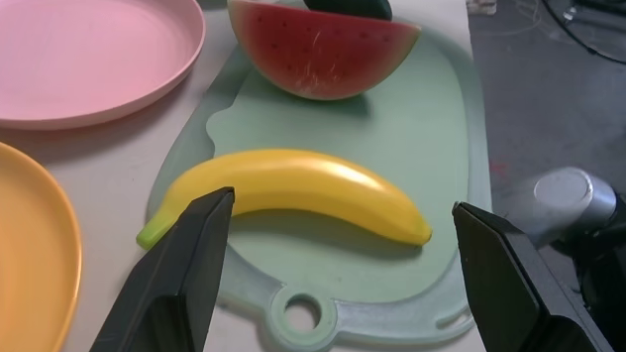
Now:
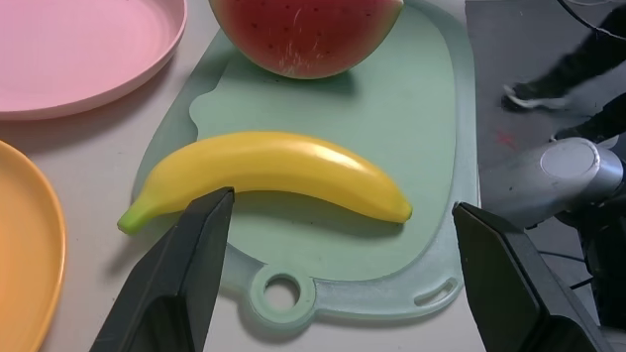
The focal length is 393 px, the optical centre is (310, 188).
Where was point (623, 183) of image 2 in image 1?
[616, 213]
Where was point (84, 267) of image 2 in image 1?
[97, 282]
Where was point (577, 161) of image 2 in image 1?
[571, 190]
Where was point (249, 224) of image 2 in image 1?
[268, 243]
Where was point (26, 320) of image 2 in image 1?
[36, 337]
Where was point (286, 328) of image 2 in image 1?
[307, 351]
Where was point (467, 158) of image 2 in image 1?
[479, 183]
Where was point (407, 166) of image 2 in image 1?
[422, 188]
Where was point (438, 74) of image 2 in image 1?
[448, 101]
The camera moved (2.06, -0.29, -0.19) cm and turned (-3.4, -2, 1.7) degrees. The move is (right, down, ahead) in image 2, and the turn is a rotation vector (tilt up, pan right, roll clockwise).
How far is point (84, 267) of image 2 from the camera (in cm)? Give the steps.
In image 1: (97, 282)
Lens distortion: small
Corrected for the turn = (97, 282) rotated by (3.4, 2, -1.7) degrees = (119, 262)
Disparity in x = 119 − 84 = 35 px
Pixels from centre = 119 − 310 = -191 px
Depth = (focal length × move right − pixels from centre × move ahead) / disparity = (393 × 2.06 − (-191) × (-0.19)) / 35 = (809.58 − 36.29) / 35 = 773.29 / 35 = 22.1 cm
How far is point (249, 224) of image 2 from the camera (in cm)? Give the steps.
In image 1: (268, 243)
Lens distortion: small
Corrected for the turn = (268, 243) rotated by (3.4, 2, -1.7) degrees = (283, 220)
Disparity in x = 283 − 249 = 34 px
Pixels from centre = 283 − 310 = -27 px
Depth = (focal length × move right − pixels from centre × move ahead) / disparity = (393 × 2.06 − (-27) × (-0.19)) / 34 = (809.58 − 5.13) / 34 = 804.45 / 34 = 23.7 cm
